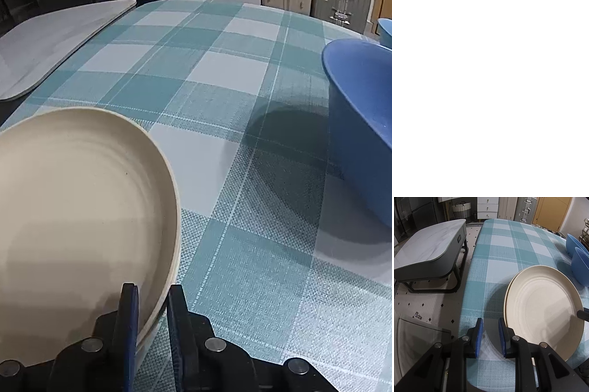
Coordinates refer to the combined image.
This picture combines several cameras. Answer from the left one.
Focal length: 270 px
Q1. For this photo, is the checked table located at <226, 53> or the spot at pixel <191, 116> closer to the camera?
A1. The spot at pixel <191, 116>

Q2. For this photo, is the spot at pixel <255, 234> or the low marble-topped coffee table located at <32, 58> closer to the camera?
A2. The spot at pixel <255, 234>

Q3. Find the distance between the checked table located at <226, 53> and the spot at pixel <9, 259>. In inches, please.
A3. 12.5 in

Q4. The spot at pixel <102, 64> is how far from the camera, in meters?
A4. 0.306 m

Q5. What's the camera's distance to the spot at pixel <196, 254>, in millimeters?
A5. 170 mm

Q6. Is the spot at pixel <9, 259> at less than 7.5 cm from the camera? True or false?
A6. False

